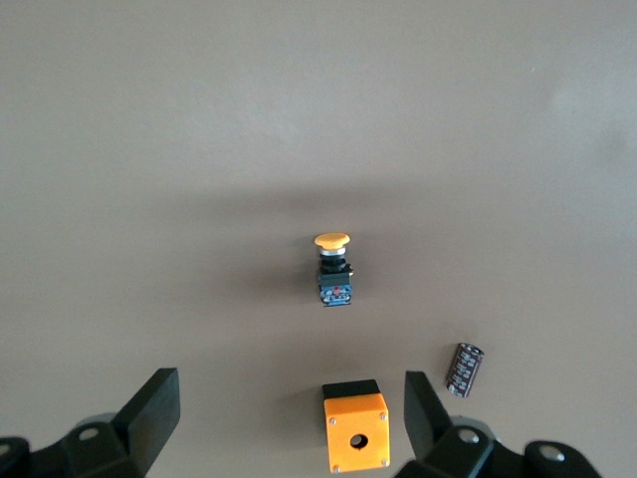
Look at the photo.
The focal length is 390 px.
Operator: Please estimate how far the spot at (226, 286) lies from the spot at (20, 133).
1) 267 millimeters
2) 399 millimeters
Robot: 1) 267 millimeters
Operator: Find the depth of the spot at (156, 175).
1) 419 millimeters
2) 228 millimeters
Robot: 1) 419 millimeters
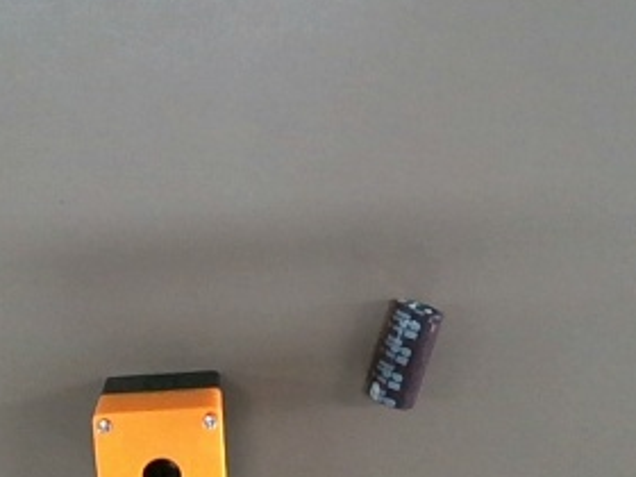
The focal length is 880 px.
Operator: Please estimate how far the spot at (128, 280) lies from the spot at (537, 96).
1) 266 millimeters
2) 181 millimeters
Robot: 1) 266 millimeters
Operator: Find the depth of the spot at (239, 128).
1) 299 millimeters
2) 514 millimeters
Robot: 2) 514 millimeters
